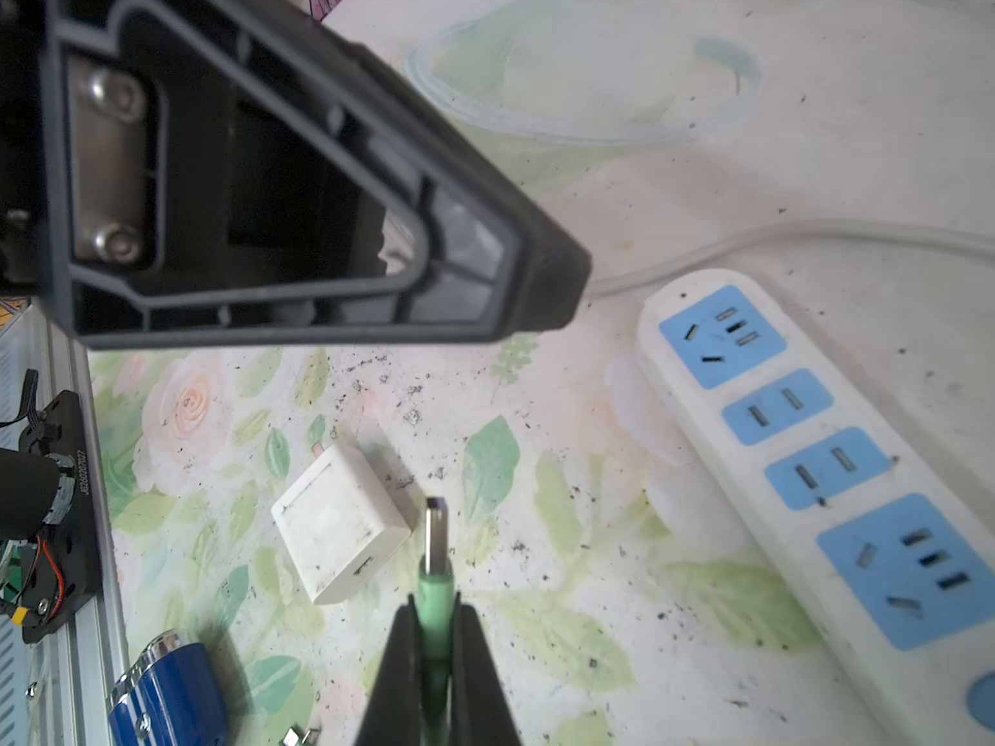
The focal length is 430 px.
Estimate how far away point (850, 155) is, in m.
0.21
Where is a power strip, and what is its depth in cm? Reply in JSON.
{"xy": [945, 631], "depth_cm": 13.0}
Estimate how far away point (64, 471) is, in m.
0.36
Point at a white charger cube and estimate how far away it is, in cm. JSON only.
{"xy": [343, 527], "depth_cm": 21.7}
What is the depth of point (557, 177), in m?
0.28
